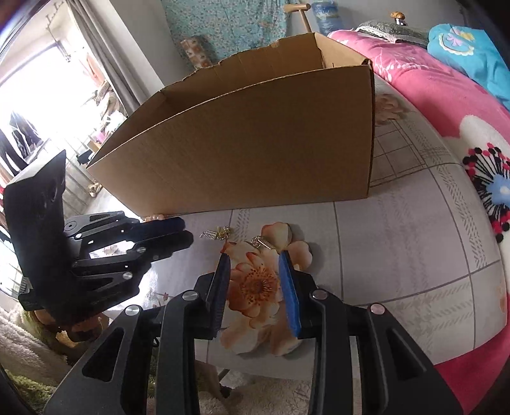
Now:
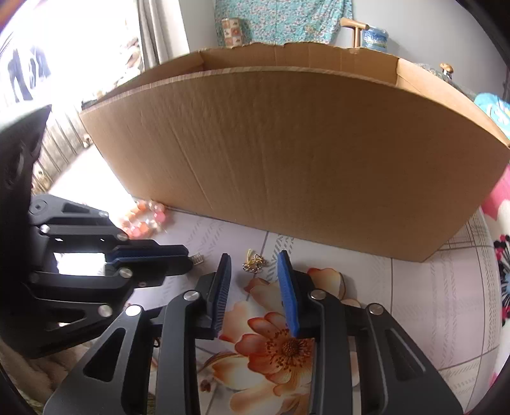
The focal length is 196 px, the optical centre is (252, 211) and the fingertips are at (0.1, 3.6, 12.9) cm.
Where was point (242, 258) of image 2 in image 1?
[217, 232]
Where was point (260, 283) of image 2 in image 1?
[230, 245]
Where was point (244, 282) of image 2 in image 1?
[220, 248]
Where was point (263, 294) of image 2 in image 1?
[232, 252]
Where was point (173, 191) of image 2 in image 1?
[165, 202]
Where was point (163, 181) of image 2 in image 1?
[157, 197]
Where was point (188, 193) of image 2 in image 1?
[172, 200]
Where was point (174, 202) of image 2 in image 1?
[168, 210]
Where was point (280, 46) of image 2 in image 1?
[218, 65]
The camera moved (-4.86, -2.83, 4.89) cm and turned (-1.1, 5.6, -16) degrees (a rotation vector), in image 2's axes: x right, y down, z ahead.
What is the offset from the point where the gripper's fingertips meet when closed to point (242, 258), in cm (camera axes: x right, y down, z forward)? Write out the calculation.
Match in image 1: (217, 232)
Lens distortion: small
With the camera's turn undone = (217, 232) rotated by (1.1, -5.6, 16) degrees = (193, 215)
Parallax in x = 193 − 242 = -49 px
Pixels from centre = 193 − 252 = -59 px
Depth = (focal length × move right − pixels from centre × move ahead) ÷ parallax = (196 × (-4.86) − (-59) × 4.89) ÷ (-49) = (-952.56 − (-288.51)) ÷ (-49) = -664.05 ÷ (-49) = 13.6 cm
Right of the camera = (x − centre x) × depth ÷ focal length = (242 − 252) × 13.6 ÷ 196 = -0.7 cm
Down from the camera = (y − centre y) × depth ÷ focal length = (258 − 211) × 13.6 ÷ 196 = 3.3 cm
Offset = (right, down, depth) − fingertips = (-0.7, 3.3, 13.6) − (0.1, 3.6, 12.9) = (-0.8, -0.3, 0.7) cm
Between the fingers? maybe
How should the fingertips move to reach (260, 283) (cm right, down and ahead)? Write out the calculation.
Match in image 1: (230, 245)
Lens distortion: small
With the camera's turn undone = (230, 245) rotated by (1.1, -5.6, 16) degrees = (202, 232)
Parallax in x = 202 − 260 = -58 px
Pixels from centre = 202 − 252 = -50 px
Depth = (focal length × move right − pixels from centre × move ahead) ÷ parallax = (196 × (-4.86) − (-50) × 4.89) ÷ (-58) = (-952.56 − (-244.5)) ÷ (-58) = -708.06 ÷ (-58) = 12.2 cm
Right of the camera ≈ 0.5 cm
Down from the camera ≈ 4.7 cm
Offset = (right, down, depth) − fingertips = (0.5, 4.7, 12.2) − (0.1, 3.6, 12.9) = (0.4, 1.1, -0.7) cm
Between the fingers? yes
